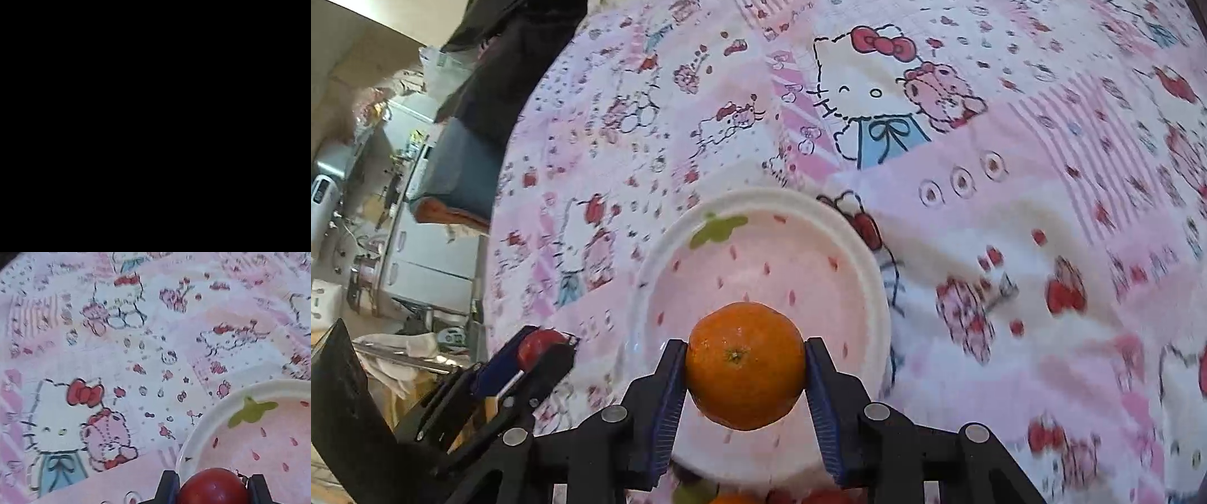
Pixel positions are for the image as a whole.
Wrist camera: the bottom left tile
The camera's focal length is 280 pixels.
distance from camera to pixel [219, 310]: 32.8 centimetres.
farther item, the round dark red fruit near [213, 502] vs the pink cartoon-cat bedspread near [76, 356]: The pink cartoon-cat bedspread.
the pink cartoon-cat bedspread near [76, 356]–the round dark red fruit near [213, 502] distance: 26.0 centimetres.
pixel [222, 316] rearward offset from pixel [134, 390]: 5.3 centimetres.
camera proximity pixel [1, 302] vs pixel [65, 277]: Pixel [1, 302].
pixel [146, 356]-to-pixel [2, 316] depth gap: 5.5 centimetres.
pixel [146, 356] distance from pixel [219, 310]: 11.0 centimetres.
